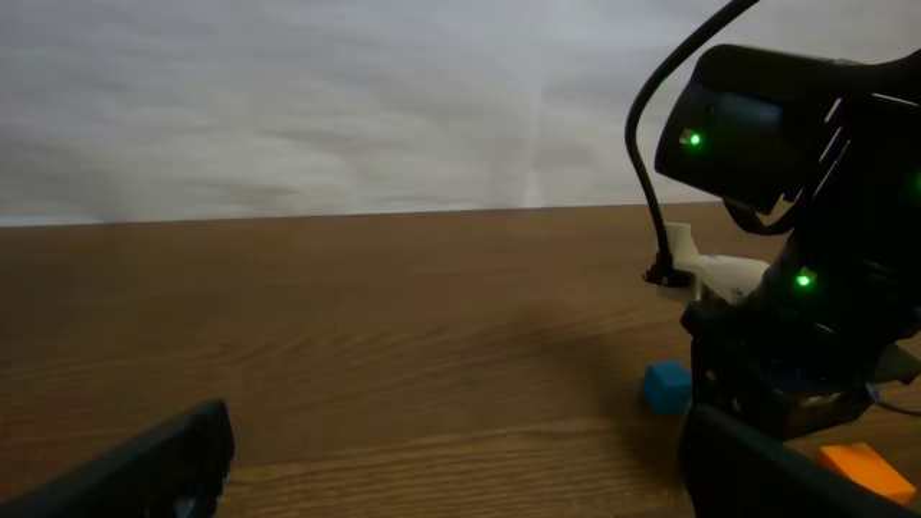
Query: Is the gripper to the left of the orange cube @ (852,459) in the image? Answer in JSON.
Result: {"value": true}
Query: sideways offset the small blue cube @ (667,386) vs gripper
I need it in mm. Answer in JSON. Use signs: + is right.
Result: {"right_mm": 144}
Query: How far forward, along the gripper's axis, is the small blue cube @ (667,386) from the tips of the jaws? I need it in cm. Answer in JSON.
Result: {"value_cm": 19.7}
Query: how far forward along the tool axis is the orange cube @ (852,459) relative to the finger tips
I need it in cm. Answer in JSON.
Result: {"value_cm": 10.5}
